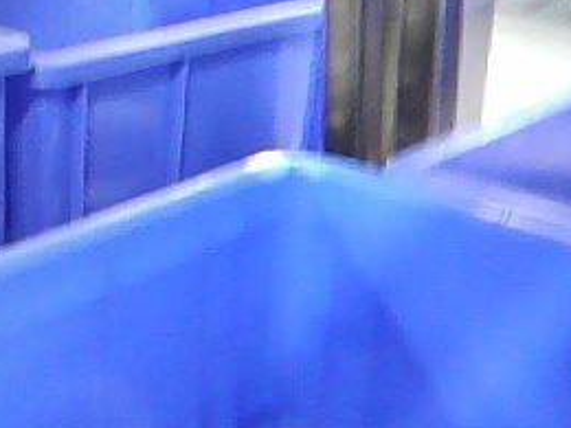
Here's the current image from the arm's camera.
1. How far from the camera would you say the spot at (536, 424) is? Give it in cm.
About 47.9 cm
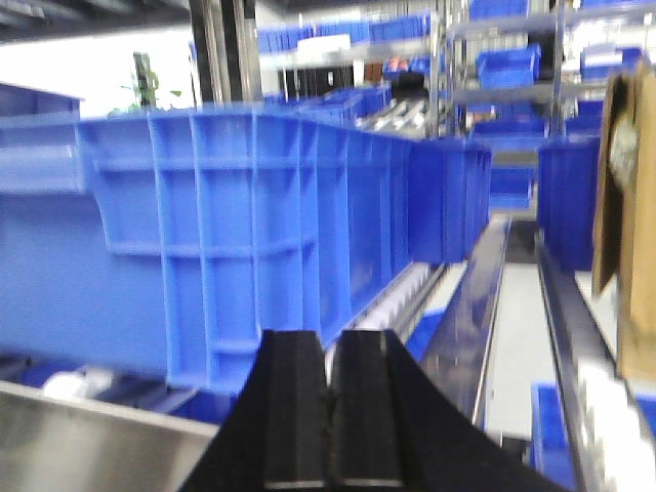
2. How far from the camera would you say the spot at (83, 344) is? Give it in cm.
About 34.2 cm
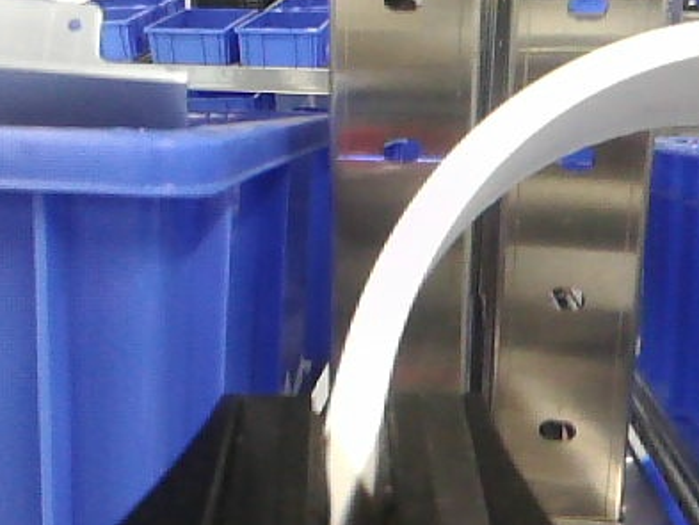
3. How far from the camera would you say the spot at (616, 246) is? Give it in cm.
About 29.8 cm
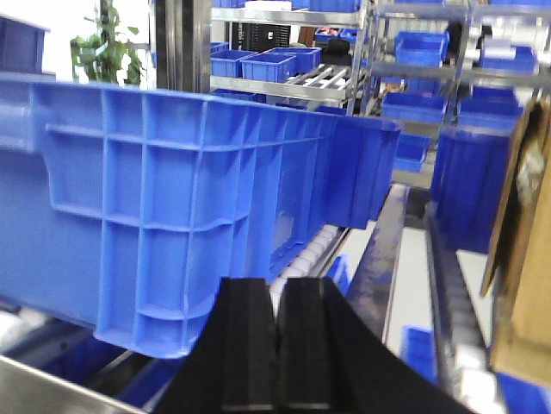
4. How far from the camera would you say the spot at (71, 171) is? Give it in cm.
About 27.5 cm
